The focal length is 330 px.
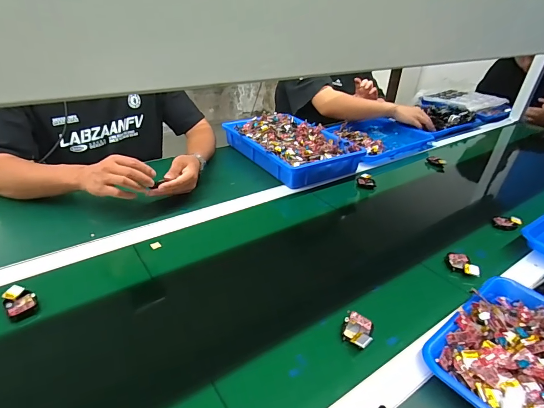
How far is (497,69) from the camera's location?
1.689 m

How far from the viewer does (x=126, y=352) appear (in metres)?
0.793

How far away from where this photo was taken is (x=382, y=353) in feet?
1.471

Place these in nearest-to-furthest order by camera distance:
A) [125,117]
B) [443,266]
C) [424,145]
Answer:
[443,266] < [125,117] < [424,145]

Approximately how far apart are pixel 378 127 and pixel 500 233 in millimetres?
587

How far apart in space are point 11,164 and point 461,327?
2.733 feet

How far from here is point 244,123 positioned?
101.6cm

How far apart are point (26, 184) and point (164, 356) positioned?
0.523 meters

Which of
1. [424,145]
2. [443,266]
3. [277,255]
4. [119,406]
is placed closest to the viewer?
[443,266]

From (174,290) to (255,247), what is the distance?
50.7 cm

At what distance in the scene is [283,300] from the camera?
60.53 inches

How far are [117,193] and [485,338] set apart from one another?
61.5 cm

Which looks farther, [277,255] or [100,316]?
[277,255]

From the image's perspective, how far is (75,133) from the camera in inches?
31.29

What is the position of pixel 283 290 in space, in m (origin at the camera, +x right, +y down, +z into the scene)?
(0.053, 0.398, 1.545)

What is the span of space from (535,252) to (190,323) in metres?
0.833

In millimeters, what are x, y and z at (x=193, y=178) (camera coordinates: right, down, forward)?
(-167, -54, 699)

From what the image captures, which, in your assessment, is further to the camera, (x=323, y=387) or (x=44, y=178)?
(x=44, y=178)

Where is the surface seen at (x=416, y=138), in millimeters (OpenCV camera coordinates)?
(467, -212, 1099)

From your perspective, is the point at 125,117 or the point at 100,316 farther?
the point at 125,117

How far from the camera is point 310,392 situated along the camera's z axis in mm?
401

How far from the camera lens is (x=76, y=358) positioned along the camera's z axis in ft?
2.327

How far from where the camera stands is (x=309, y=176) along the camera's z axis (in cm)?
79.5
